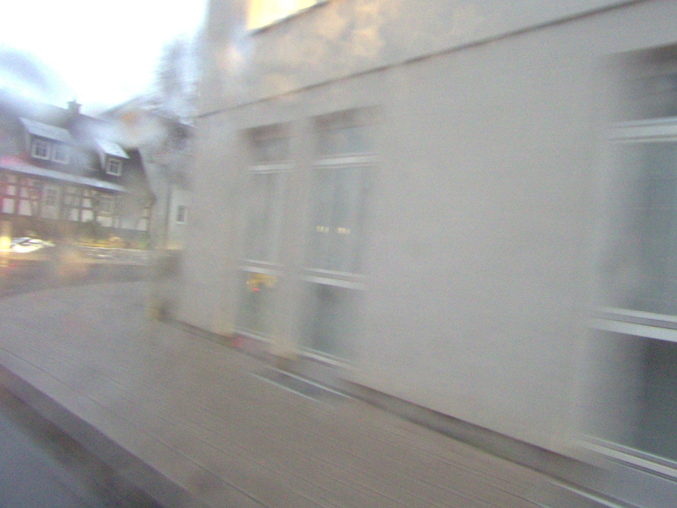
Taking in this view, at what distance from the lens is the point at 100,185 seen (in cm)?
2835

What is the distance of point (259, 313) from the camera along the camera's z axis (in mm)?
5856

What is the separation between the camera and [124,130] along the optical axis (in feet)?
21.4

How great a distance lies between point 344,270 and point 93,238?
27.3 m

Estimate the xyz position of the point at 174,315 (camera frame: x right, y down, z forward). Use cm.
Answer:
(-252, 92, 657)

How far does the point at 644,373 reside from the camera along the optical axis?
286cm

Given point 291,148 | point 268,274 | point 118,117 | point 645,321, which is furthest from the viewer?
point 118,117

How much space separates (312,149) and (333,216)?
79 cm

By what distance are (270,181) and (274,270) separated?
1273 mm

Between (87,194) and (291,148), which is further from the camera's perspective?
(87,194)

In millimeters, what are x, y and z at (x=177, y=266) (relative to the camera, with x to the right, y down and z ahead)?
(-2818, 222, 7537)

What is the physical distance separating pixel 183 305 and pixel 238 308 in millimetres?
1139

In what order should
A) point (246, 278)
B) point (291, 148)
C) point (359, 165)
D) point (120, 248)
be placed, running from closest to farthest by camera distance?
point (359, 165), point (291, 148), point (246, 278), point (120, 248)

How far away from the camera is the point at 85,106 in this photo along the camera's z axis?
630 centimetres

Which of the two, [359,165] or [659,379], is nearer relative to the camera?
[659,379]

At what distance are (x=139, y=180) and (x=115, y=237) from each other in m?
4.69

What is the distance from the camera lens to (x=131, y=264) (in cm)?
1767

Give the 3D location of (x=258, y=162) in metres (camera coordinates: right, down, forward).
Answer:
(-1.07, -1.18, 5.75)

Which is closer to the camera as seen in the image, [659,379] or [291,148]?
[659,379]

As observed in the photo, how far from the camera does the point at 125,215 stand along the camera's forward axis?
2984cm

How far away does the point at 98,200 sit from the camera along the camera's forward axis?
28.5m

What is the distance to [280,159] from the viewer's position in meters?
5.42

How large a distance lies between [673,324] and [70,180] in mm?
31056
